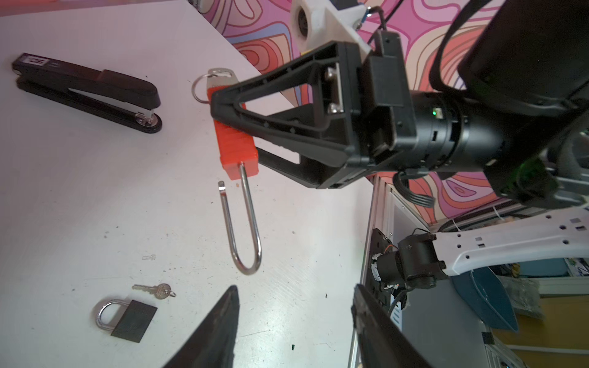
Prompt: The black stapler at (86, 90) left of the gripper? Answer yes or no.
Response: yes

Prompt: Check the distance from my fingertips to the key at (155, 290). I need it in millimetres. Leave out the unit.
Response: 241

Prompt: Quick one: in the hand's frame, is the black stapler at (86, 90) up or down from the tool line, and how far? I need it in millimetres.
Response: 66 up

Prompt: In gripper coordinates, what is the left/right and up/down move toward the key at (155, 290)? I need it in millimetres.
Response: 168 left, 135 down

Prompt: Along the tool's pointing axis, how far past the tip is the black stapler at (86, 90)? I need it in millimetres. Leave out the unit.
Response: 234

